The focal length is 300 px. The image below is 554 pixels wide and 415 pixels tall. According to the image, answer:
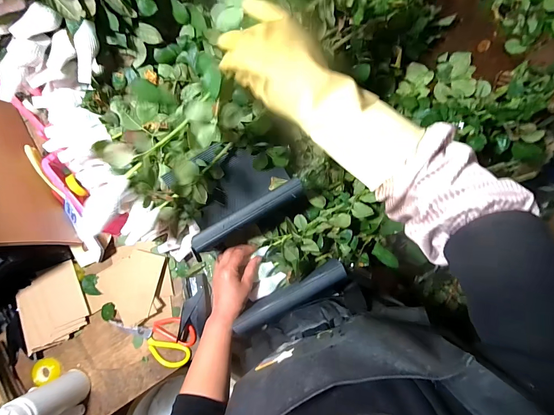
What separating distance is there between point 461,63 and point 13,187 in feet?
3.31

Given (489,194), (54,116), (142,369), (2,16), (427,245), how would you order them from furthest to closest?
(142,369) > (54,116) > (2,16) > (427,245) > (489,194)

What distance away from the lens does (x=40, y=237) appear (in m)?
0.60

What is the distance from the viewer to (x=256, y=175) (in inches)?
23.40

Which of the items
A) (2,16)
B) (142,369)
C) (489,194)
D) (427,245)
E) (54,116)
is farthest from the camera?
(142,369)

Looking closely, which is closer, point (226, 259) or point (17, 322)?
point (226, 259)

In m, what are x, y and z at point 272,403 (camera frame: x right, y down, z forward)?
(-0.004, 0.170, 0.254)

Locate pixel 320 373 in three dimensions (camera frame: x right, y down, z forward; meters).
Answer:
(0.038, 0.144, 0.258)

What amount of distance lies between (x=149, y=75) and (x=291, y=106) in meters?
0.28

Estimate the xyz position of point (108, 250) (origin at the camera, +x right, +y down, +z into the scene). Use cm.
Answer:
(-41.1, 10.5, 71.0)

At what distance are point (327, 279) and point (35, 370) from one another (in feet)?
2.38

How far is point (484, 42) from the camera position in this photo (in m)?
0.71

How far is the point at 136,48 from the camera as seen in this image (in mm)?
504

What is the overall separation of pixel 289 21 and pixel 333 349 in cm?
36.2

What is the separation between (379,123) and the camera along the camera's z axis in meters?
0.35

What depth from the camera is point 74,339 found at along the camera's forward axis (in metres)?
0.68

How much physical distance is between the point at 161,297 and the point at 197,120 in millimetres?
460

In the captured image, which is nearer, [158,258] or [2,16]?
[2,16]

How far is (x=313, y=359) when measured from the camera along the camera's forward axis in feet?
0.94

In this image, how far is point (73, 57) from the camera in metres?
0.46

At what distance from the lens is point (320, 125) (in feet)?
1.20

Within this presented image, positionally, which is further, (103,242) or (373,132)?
(103,242)

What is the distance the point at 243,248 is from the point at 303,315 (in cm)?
16.7
